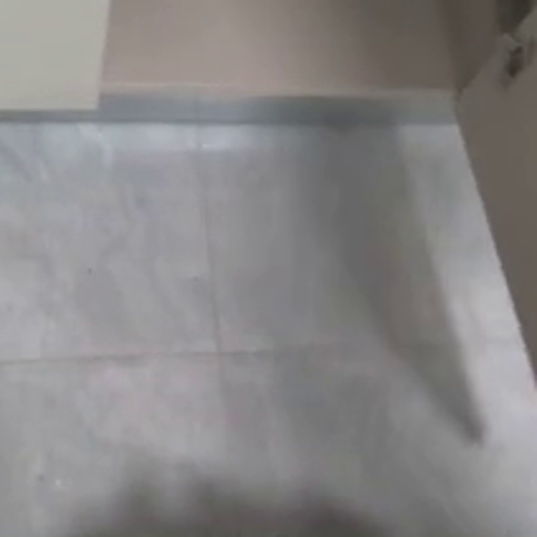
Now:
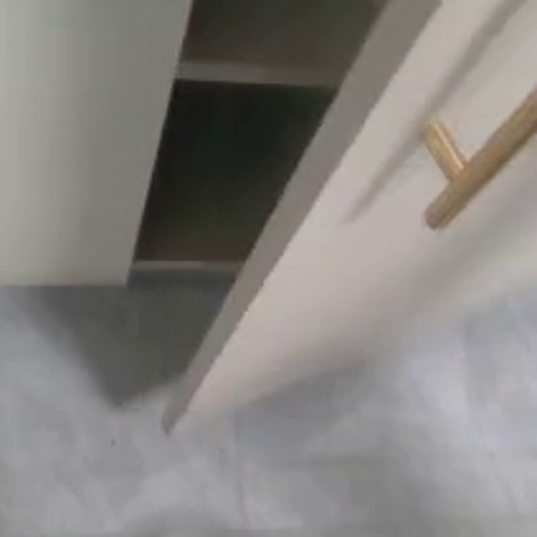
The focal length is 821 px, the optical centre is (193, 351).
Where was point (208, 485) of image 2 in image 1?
[182, 312]
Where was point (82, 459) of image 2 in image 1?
[59, 289]
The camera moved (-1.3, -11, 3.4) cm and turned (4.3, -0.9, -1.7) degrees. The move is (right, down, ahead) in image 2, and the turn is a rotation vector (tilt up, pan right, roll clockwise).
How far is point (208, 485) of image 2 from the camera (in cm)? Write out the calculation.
Same point in image 1: (182, 312)
Lens distortion: small
With the camera's turn undone = (182, 312) rotated by (-4.3, 0.9, 1.7) degrees = (195, 374)
Parallax in y = 374 - 485 = -111 px
Pixels from centre = 374 - 351 = 23 px
Depth = (focal length * move down - pixels from centre * move ahead) / parallax = (821 * (-11) - 23 * 3.4) / (-111) = (-9031 - 78.2) / (-111) = -9109.2 / (-111) = 82.1 cm
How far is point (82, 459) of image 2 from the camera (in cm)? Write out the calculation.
Same point in image 1: (59, 289)
Lens distortion: small
With the camera's turn undone = (59, 289) rotated by (-4.3, 0.9, 1.7) degrees = (74, 347)
Parallax in y = 347 - 459 = -112 px
Pixels from centre = 347 - 351 = -4 px
Depth = (focal length * move down - pixels from centre * move ahead) / parallax = (821 * (-11) - (-4) * 3.4) / (-112) = (-9031 - (-13.6)) / (-112) = -9017.4 / (-112) = 80.5 cm
